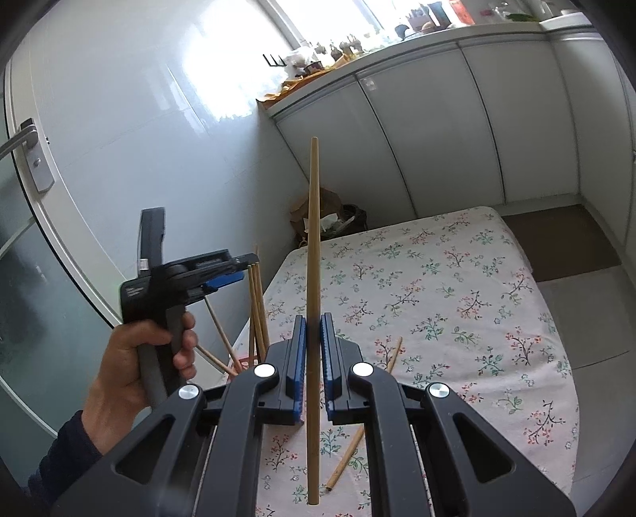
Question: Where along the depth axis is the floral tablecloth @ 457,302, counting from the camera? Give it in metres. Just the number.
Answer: 0.328

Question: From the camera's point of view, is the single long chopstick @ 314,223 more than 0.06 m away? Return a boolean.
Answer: True

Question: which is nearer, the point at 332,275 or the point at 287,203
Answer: point at 332,275

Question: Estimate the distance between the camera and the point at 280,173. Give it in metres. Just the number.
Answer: 0.906

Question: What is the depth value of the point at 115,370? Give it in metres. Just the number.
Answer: 0.145

